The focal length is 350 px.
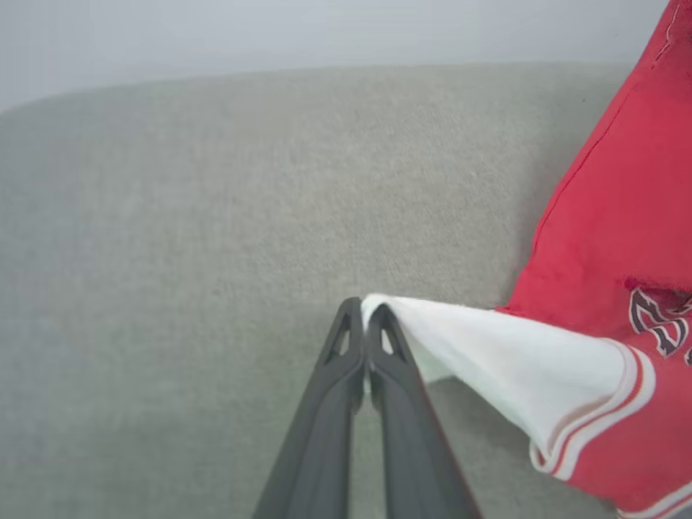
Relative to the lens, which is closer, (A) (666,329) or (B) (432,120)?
(A) (666,329)

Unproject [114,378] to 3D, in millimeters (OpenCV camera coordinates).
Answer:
(-126, 65, 197)

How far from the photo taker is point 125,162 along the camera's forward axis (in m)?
0.280

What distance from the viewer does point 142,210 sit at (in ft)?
0.827

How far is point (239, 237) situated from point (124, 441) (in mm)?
126

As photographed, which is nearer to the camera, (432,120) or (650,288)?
(650,288)

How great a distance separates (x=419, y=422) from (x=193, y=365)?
0.554 feet

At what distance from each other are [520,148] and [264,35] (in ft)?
1.240

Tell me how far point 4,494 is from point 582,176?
36.8cm

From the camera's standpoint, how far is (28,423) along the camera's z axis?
7.42 inches

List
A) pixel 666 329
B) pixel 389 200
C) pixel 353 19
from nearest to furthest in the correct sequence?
1. pixel 666 329
2. pixel 389 200
3. pixel 353 19

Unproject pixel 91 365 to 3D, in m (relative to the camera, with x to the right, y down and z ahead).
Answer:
(-0.141, 0.059, 0.201)

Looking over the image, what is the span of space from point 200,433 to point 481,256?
0.189 metres

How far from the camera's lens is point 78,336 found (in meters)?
0.210

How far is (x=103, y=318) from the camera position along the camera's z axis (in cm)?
21.4

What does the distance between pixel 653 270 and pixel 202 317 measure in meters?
0.265

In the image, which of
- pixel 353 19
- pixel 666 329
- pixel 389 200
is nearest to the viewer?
pixel 666 329

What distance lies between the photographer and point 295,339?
0.665 ft

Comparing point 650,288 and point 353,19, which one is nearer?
point 650,288

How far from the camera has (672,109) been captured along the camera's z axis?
20.4cm

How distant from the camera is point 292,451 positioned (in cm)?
5.9

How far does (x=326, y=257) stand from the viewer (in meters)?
0.225

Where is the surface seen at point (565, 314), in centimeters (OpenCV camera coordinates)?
(12.1, 3.1, 18.5)
